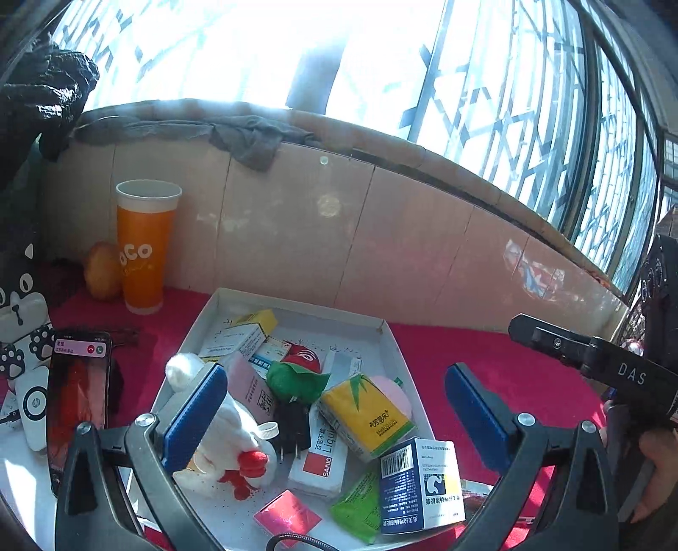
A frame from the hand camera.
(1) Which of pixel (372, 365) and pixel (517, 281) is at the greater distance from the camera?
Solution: Pixel (517, 281).
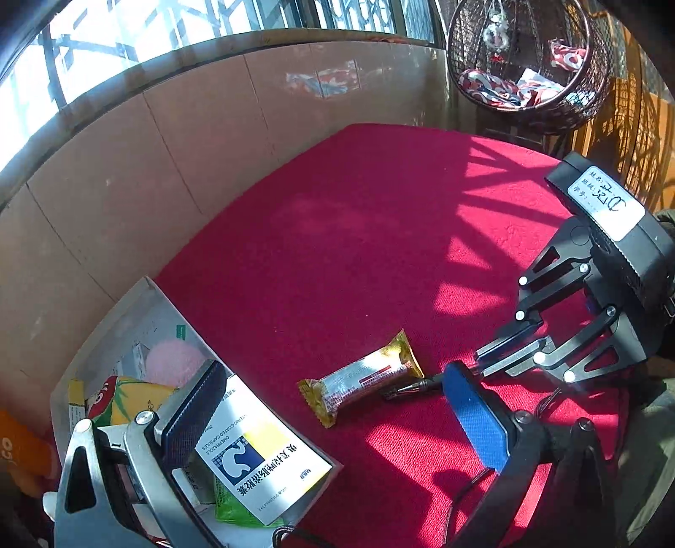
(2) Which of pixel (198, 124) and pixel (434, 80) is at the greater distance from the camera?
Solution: Pixel (434, 80).
